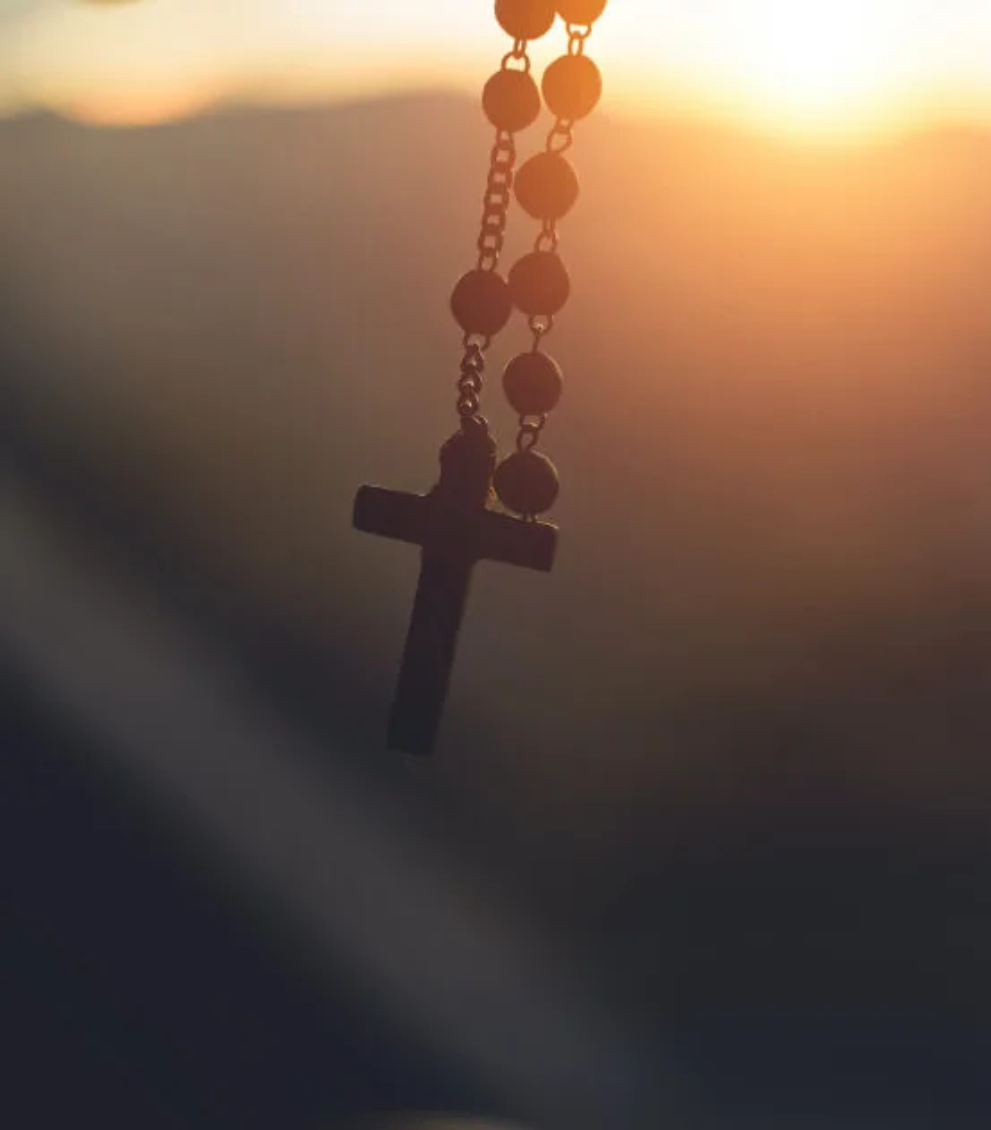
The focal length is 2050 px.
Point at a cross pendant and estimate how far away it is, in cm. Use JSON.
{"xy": [445, 570], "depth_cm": 26.9}
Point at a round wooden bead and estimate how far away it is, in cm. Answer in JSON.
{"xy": [547, 187], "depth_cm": 25.3}
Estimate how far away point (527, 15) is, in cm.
25.2
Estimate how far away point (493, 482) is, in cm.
26.4
